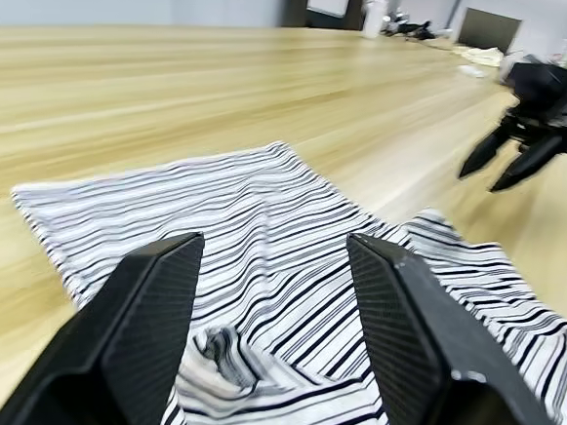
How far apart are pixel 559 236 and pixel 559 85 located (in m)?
0.201

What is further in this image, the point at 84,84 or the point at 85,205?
the point at 84,84

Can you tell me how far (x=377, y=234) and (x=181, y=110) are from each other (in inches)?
13.68

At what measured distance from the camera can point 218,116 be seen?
18.51 inches

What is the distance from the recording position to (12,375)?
16.3 cm

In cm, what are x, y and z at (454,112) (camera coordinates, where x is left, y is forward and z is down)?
(-39.7, 70.0, -23.2)

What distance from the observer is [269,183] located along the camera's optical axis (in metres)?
0.353

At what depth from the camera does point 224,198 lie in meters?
0.318

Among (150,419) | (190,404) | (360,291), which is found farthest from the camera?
(190,404)

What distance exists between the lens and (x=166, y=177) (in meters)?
0.326

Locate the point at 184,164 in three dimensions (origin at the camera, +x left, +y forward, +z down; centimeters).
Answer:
(11.7, 35.3, -5.7)

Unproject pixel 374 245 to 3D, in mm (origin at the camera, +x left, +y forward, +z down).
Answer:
(-25, 81, 9)

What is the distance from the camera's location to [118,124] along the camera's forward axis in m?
0.398

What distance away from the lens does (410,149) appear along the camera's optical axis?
1.654ft

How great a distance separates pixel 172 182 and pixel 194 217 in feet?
0.205

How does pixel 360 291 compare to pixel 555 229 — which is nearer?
pixel 360 291

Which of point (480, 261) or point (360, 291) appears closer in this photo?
point (360, 291)

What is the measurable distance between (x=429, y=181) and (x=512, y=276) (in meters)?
0.179

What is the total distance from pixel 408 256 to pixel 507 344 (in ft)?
0.777

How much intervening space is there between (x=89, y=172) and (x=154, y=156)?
71mm

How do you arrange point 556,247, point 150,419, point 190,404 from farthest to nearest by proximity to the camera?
1. point 556,247
2. point 190,404
3. point 150,419

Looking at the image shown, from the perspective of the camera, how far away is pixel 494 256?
30.4 centimetres

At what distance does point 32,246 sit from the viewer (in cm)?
23.1
